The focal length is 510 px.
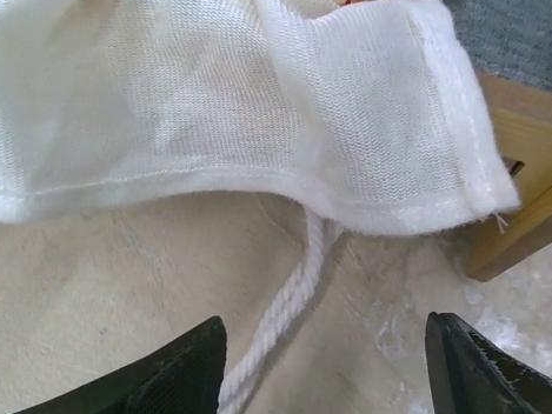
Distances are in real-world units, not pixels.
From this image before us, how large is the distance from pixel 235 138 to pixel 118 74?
0.03 m

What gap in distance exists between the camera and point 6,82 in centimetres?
11.3

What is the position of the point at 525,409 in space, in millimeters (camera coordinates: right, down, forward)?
(39, 32, 73)

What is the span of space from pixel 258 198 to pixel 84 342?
0.09 meters

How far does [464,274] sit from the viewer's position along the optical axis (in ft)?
0.66

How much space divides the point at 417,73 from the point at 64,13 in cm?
7.6

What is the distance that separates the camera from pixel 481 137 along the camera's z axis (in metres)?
0.10

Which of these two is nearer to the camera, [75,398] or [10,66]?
[75,398]

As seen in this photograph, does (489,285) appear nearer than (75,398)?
No

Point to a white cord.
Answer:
(285, 307)

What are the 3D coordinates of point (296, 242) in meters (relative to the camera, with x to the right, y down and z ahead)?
(0.009, 0.015, 0.209)

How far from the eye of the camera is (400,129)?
0.10 m

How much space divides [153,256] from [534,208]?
14.4 cm

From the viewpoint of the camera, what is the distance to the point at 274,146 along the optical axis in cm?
12.8

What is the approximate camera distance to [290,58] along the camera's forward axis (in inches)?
4.21

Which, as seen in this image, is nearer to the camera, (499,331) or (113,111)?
(113,111)

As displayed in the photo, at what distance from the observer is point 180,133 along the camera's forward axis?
0.423 ft

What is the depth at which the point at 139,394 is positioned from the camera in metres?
0.09
